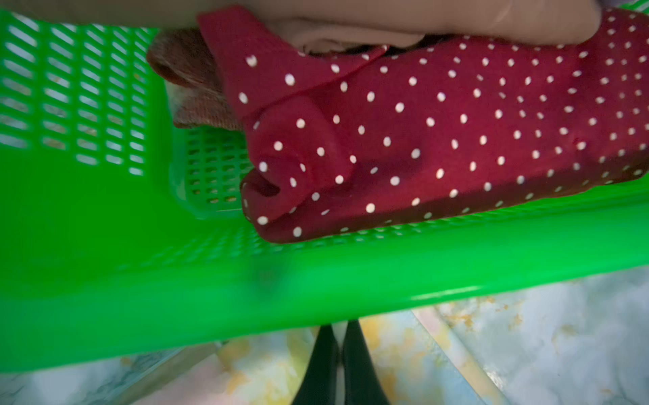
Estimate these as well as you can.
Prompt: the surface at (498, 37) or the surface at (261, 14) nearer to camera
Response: The surface at (261, 14).

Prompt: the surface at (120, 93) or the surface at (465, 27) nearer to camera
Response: The surface at (465, 27).

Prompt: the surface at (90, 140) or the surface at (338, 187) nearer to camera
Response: The surface at (338, 187).

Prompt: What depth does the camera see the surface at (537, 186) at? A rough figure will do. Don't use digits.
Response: Four inches.

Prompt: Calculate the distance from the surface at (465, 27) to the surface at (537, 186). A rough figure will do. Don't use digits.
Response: Three inches.

